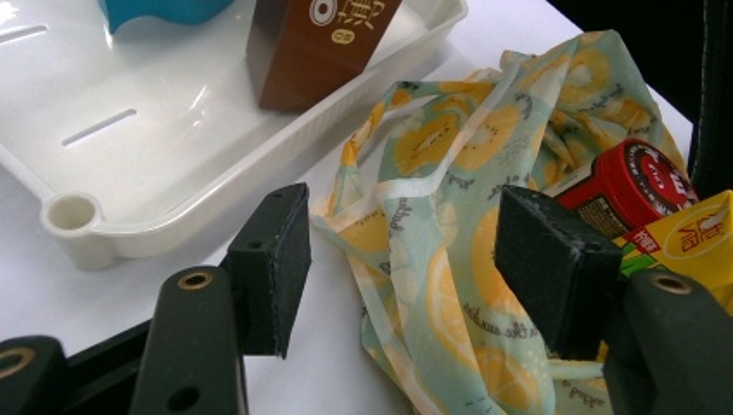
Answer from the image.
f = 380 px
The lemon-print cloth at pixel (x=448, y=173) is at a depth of 18.8 centimeters.
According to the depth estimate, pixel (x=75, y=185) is 16.1 centimeters from the camera.
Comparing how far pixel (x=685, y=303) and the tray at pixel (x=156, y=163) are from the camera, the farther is the tray at pixel (x=156, y=163).
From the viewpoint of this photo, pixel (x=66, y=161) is 16.4 centimeters away.
